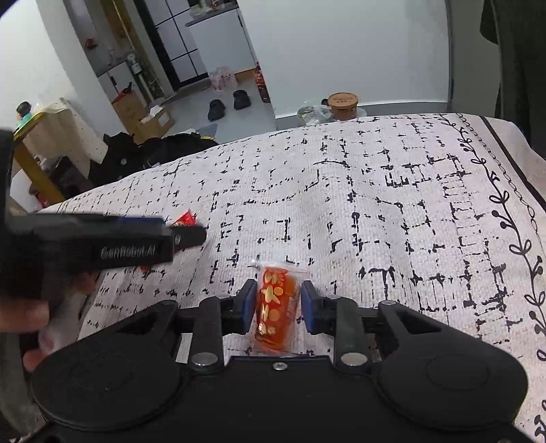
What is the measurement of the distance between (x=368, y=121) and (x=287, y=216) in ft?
0.516

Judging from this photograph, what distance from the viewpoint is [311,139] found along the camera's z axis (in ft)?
0.833

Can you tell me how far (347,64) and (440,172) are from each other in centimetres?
107.8

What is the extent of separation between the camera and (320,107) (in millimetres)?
1063

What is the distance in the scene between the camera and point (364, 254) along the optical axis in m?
0.149

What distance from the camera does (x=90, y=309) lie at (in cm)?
22.0

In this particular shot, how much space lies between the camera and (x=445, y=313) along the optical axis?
0.125 m

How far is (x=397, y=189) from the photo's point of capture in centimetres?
19.4

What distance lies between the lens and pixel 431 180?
0.605 feet

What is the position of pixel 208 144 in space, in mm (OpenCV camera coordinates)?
(-324, -363, 1086)

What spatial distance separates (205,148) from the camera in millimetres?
1071

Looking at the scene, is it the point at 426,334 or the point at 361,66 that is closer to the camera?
the point at 426,334

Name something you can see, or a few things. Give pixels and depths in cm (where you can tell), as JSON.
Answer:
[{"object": "red bar", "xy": [184, 218]}, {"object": "orange snack packet", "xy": [275, 307], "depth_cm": 12.6}]

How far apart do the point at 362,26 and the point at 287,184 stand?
108.1 centimetres

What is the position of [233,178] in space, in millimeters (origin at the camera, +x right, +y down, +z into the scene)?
(-52, -52, 280)

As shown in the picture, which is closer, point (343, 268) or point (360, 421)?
point (360, 421)

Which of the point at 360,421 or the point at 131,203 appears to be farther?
the point at 131,203

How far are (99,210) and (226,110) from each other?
1.573 meters
